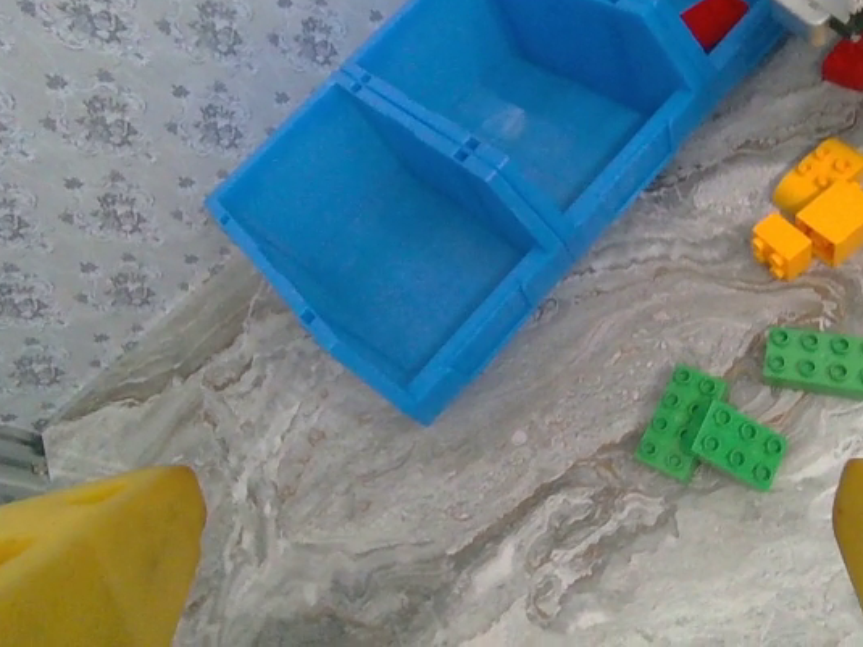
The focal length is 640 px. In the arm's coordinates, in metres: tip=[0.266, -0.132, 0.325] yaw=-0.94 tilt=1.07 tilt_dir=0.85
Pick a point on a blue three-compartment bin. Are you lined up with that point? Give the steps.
Blue three-compartment bin: pixel (475, 347)
Spot straight below the gripper: (729, 624)
Error right in the image ≈ -0.128 m
Error up in the image ≈ 0.160 m
Image right, in the arm's axes = (cos(yaw), sin(yaw)) = (cos(-0.94), sin(-0.94)) = (0.590, -0.808)
Image up, in the arm's axes = (-sin(yaw), cos(yaw)) = (0.808, 0.590)
Move = error right × image right + error up × image up = -0.128 × (0.590, -0.808) + 0.160 × (0.808, 0.590) = (0.054, 0.198) m
Target = tip + move = (0.266, -0.132) + (0.054, 0.198) = (0.320, 0.066) m
Distance to move = √(0.054² + 0.198²) = 0.205 m
Lined up (within 0.02 m)? 0.205 ≥ 0.02, so no
